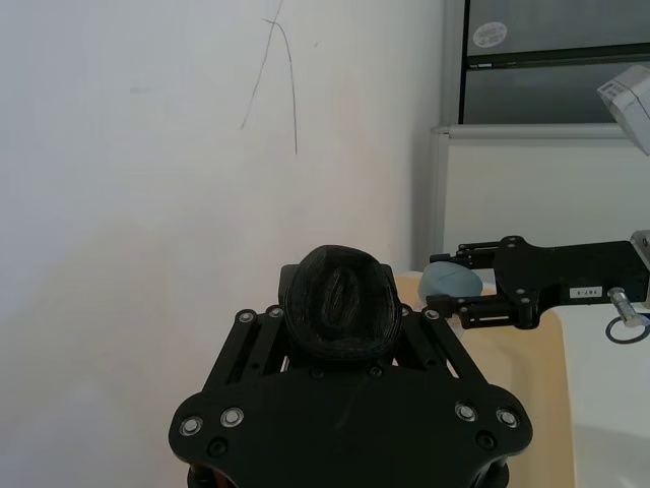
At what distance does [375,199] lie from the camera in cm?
68.2

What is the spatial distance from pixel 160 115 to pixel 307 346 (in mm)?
180

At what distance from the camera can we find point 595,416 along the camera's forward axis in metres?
0.525

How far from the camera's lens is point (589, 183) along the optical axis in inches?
34.76

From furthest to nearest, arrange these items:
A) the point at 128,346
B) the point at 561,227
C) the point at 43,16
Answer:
1. the point at 561,227
2. the point at 128,346
3. the point at 43,16

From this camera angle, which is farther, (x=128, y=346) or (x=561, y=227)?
(x=561, y=227)

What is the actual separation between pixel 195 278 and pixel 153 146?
0.097 m

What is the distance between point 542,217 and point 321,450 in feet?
3.275

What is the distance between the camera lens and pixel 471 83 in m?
1.276

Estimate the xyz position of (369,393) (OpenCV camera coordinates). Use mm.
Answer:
(13, 44, 119)

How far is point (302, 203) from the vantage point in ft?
1.448

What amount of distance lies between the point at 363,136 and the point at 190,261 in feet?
1.261

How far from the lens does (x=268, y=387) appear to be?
0.122 meters

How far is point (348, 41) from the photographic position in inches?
19.74

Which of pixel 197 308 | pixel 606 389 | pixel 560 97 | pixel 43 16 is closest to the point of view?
pixel 43 16

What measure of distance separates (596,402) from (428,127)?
729mm

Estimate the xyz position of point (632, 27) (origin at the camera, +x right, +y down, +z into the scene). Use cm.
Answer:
(84.2, -59.3, 108.5)

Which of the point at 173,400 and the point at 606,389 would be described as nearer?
the point at 173,400

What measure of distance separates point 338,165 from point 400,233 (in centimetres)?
39.5

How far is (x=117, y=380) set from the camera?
0.754 ft

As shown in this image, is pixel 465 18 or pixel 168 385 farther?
pixel 465 18

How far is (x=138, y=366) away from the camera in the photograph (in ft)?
0.802

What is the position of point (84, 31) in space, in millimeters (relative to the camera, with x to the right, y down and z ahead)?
(-116, -104, 191)
